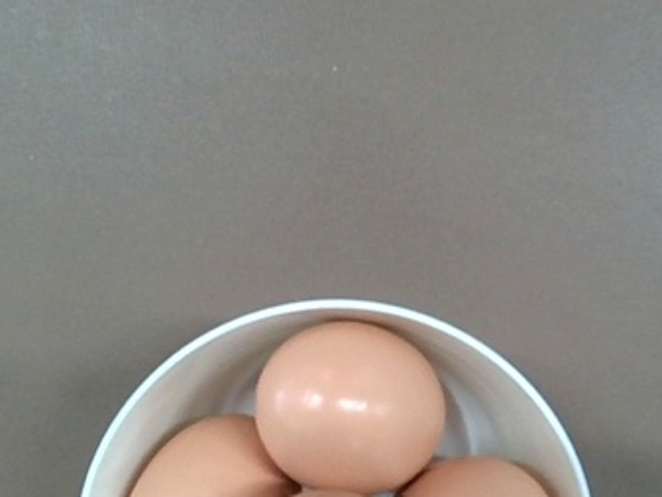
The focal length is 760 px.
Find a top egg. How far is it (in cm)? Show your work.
Position in the image: (350, 397)
Edges: (256, 408), (444, 408)
Apparent size = 444 - 256 = 188 px
Actual size ≈ 4.2 cm
Distance from the camera = focal length × actual size / apparent size = 760 × 4.2 / 188 = 17.0 cm
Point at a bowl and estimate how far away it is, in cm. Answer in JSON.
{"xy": [497, 413], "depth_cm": 18.6}
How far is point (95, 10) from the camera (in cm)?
20.7
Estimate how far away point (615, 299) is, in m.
0.22
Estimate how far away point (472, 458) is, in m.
0.18
